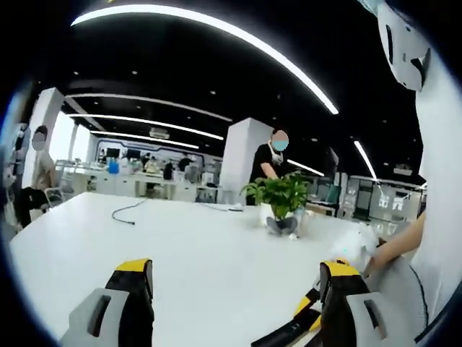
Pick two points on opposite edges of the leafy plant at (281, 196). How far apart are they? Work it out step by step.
True size ≈ 22.5 cm
Edges: (269, 178), (292, 211)
Apparent size = √((292 − 269)² + (211 − 178)²) = 40 px
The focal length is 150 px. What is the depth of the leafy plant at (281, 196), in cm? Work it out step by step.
Depth = focal length × true size ÷ apparent size = 150 × 22.5 ÷ 40 = 84.4 cm
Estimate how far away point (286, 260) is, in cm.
46.6
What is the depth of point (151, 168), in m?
3.65
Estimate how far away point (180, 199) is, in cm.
263.3
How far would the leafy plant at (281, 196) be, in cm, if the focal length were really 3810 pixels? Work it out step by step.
Depth = focal length × true size ÷ apparent size = 3810 × 22.5 ÷ 40 = 2143.1 cm
